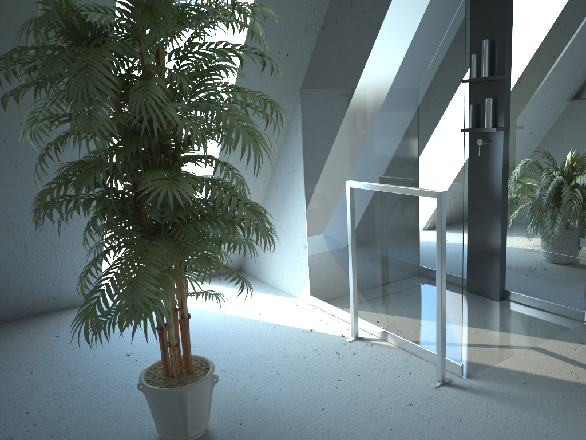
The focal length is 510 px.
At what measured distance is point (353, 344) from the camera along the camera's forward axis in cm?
270

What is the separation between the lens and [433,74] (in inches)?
86.0

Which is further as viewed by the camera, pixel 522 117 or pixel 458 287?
pixel 522 117

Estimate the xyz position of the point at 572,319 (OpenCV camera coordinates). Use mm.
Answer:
(1571, 561, 2853)

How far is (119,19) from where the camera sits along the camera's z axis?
72.4 inches

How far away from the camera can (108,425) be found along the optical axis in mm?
2072

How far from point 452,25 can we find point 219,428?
1.87 meters

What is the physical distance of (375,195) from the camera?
261cm

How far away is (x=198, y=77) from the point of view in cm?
179

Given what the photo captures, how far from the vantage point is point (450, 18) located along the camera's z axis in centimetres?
207

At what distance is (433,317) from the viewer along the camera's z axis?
240cm

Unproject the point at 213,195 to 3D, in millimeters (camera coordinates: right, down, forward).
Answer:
(-244, -77, 1562)

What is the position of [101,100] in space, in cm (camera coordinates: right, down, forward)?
(-53, -33, 139)

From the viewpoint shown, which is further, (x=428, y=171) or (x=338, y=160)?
(x=338, y=160)

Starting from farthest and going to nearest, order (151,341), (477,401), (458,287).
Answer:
(151,341) > (458,287) > (477,401)

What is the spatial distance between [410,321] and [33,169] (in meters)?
2.06

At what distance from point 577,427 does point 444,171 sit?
1110mm

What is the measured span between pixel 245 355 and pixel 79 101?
1.64 m

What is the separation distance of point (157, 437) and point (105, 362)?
2.66 feet

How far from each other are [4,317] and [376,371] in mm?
2403

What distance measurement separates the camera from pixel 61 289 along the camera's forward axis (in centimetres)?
332

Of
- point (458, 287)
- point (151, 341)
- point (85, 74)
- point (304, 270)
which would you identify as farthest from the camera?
point (304, 270)

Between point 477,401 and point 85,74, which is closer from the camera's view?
point 85,74
